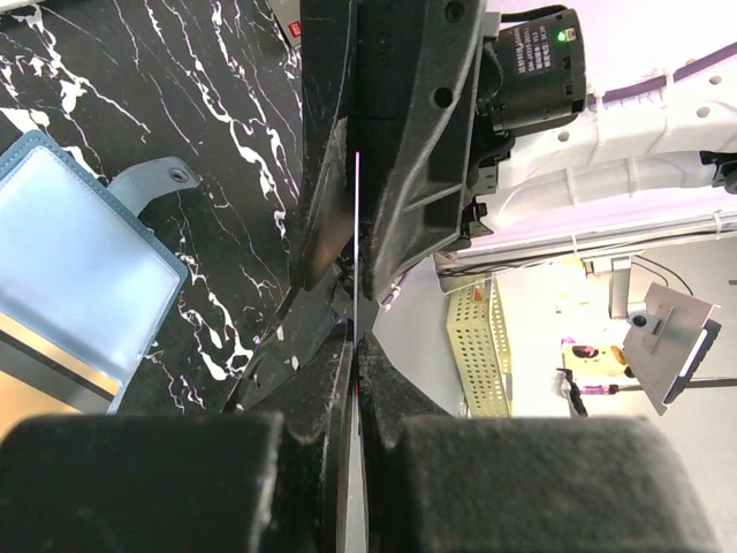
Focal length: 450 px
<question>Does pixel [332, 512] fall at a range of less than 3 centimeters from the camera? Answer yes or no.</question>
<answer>no</answer>
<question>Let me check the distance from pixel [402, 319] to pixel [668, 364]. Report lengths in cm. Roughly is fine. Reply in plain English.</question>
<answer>Around 49 centimeters.</answer>
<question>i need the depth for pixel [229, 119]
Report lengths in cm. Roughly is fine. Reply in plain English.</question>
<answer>34 centimeters, roughly.</answer>
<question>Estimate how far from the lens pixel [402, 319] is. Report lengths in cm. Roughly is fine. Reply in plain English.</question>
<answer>63 centimeters or so.</answer>
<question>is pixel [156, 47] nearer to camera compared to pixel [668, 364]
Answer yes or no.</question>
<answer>yes</answer>
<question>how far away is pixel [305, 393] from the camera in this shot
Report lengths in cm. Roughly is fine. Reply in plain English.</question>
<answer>I'd estimate 9 centimeters.</answer>
